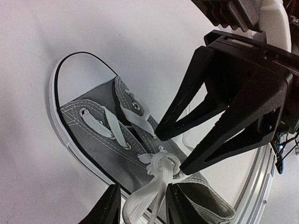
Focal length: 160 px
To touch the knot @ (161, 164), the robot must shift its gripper 1.1 centimeters to the right, 0.3 centimeters up and 2.0 centimeters forward.
